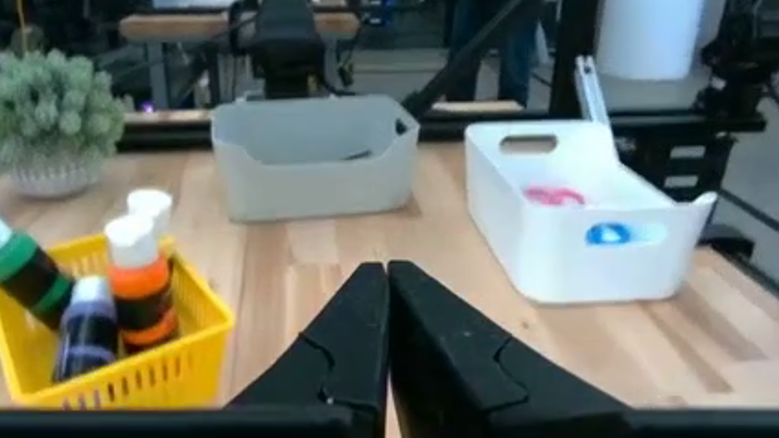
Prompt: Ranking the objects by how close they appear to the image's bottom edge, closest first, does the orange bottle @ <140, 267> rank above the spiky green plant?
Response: yes

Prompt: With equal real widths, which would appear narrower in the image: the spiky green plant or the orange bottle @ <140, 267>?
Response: the spiky green plant

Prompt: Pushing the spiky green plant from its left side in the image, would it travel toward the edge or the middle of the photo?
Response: the middle

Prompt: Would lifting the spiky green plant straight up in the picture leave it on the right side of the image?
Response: no

